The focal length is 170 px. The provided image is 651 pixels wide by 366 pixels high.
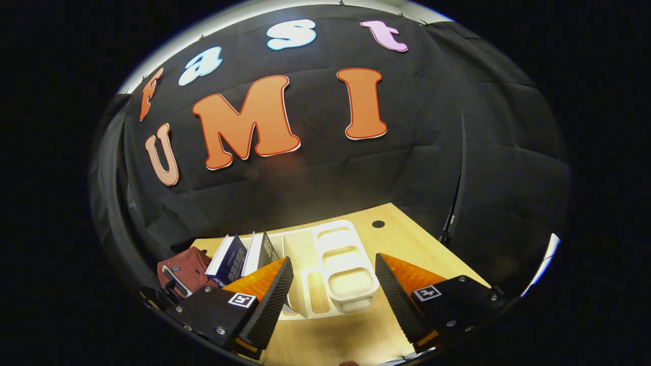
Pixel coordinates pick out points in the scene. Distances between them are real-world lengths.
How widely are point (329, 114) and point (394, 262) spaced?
499 millimetres

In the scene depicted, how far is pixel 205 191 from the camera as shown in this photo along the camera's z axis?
522 millimetres

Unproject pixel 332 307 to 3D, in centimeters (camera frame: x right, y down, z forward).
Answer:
(1.7, 35.4, 31.1)

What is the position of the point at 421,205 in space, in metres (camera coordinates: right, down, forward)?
(0.496, 0.104, 0.738)

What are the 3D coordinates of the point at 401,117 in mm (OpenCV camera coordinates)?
(288, -305, 522)

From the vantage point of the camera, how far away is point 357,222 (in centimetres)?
67.3

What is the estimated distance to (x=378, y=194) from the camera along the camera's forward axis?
70.4 centimetres

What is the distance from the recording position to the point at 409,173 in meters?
0.67

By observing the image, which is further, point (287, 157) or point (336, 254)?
point (287, 157)

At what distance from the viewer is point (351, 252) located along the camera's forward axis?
13.07 inches

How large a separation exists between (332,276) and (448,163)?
0.75 metres

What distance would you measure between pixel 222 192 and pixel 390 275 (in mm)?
634

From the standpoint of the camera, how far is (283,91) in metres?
0.41

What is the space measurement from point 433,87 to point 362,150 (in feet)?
1.63

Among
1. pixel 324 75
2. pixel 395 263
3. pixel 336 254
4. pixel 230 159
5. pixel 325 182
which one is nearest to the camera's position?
pixel 395 263

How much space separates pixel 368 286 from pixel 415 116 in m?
0.67

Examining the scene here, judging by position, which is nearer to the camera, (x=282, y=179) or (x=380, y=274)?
(x=380, y=274)

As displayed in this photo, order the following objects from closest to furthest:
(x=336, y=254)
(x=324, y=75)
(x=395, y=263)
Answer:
(x=395, y=263) → (x=336, y=254) → (x=324, y=75)

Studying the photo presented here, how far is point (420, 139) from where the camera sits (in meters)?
0.58

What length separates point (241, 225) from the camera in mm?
646

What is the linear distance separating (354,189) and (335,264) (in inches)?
15.82

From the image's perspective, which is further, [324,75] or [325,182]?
[325,182]

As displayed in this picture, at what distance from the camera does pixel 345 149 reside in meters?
0.55
